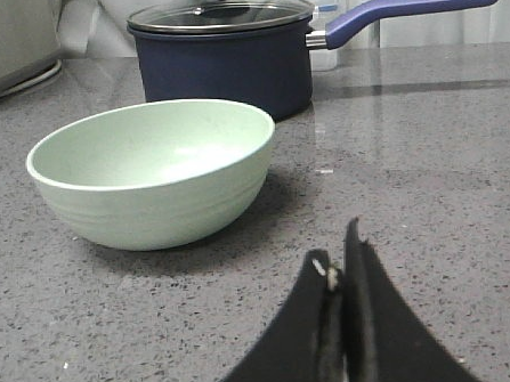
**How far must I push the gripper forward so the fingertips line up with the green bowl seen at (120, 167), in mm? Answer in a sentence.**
To be level with the green bowl seen at (120, 167), the gripper must still advance 242mm.

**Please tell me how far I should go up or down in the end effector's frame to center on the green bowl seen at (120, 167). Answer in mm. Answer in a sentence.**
The TCP, moving up or down in the tool frame to center on the green bowl seen at (120, 167), needs to go 76mm down.

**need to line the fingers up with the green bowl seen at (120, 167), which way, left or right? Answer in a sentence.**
The green bowl seen at (120, 167) is positioned to the gripper's left.

